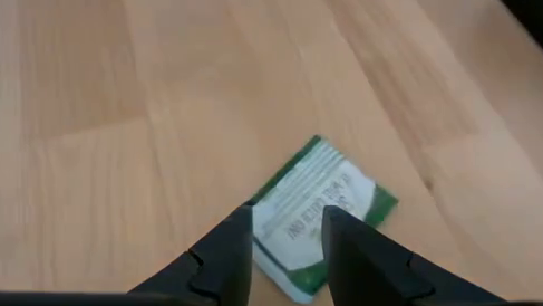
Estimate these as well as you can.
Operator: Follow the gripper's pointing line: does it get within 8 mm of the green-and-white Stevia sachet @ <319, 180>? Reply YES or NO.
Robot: NO.
